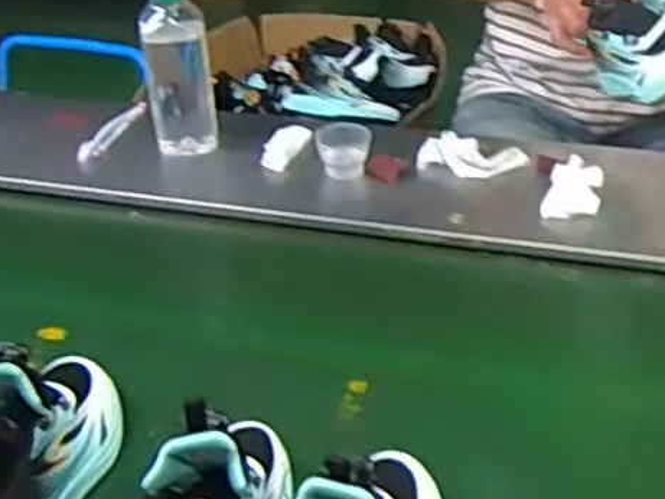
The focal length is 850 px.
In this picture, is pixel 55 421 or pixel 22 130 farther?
pixel 22 130

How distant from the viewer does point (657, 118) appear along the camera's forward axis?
4.039ft

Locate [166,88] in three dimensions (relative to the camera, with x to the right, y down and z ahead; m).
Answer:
(-0.204, -0.199, 1.051)

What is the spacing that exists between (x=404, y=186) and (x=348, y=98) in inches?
17.14

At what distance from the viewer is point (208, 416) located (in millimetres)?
536

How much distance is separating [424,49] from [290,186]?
0.79 metres

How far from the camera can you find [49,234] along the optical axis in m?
1.01

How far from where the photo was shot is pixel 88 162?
3.461ft

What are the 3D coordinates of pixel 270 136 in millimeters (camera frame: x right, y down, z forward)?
(-77, -143, 1068)

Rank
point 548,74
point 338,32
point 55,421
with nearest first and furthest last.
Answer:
point 55,421 < point 548,74 < point 338,32

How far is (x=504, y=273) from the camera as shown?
34.01 inches

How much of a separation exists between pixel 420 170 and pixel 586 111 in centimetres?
37.8

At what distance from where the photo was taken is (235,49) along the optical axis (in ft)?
5.94

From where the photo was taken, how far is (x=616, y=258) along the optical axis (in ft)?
2.82

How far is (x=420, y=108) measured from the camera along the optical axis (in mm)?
1435

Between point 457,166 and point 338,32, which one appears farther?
point 338,32

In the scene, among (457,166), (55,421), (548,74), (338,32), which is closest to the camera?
(55,421)

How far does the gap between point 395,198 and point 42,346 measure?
42.4 centimetres

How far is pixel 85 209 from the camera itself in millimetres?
1033

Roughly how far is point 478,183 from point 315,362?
0.982 feet

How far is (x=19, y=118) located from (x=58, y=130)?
0.184 ft

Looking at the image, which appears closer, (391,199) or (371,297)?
(371,297)

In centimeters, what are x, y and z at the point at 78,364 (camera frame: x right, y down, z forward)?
(-20.7, 9.2, 71.4)
